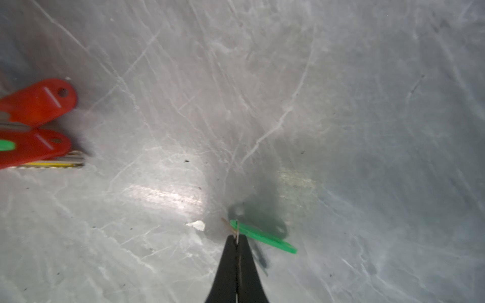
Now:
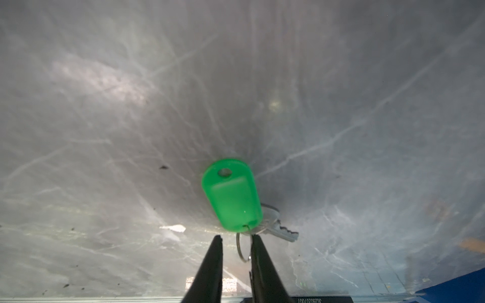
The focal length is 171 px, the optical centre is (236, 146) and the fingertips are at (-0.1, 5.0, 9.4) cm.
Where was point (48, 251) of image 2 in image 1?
[111, 259]
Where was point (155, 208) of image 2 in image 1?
[183, 200]
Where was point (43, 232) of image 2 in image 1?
[114, 233]
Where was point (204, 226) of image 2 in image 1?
[219, 222]
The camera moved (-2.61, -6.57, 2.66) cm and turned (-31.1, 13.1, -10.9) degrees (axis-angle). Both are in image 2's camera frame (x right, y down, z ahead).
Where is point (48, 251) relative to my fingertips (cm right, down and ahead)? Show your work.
Same point in image 1: (111, 259)
Lens distortion: small
Without the rotation = (111, 259) rotated by (31.1, -13.1, 10.9) degrees = (54, 135)
Parallax in y = 135 - 251 = -116 px
Pixels from centre = 135 - 146 = -11 px
Depth = (focal length * move down - pixels from centre * move ahead) / parallax = (171 * (-6.57) - (-11) * 2.66) / (-116) = (-1123.47 - (-29.26)) / (-116) = -1094.21 / (-116) = 9.4 cm
Right of the camera ~ -10.4 cm
Down from the camera ~ 5.5 cm
Offset = (right, down, depth) - fingertips = (-10.4, 5.5, 9.4) - (-0.1, 5.0, 9.4) = (-10.3, 0.5, 0.0) cm
Would closing now pinch that exact spot? no
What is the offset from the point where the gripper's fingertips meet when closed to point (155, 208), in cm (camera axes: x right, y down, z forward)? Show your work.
Same point in image 1: (183, 200)
Lens distortion: small
Without the rotation = (183, 200) rotated by (31.1, -13.1, 10.9) degrees = (135, 89)
Parallax in y = 89 - 208 = -119 px
Pixels from centre = 89 - 146 = -57 px
Depth = (focal length * move down - pixels from centre * move ahead) / parallax = (171 * (-6.57) - (-57) * 2.66) / (-119) = (-1123.47 - (-151.62)) / (-119) = -971.85 / (-119) = 8.2 cm
Right of the camera ~ -3.8 cm
Down from the camera ~ 2.8 cm
Offset = (right, down, depth) - fingertips = (-3.8, 2.8, 8.2) - (-0.1, 5.0, 9.4) = (-3.7, -2.2, -1.2) cm
Would closing now pinch that exact spot? no
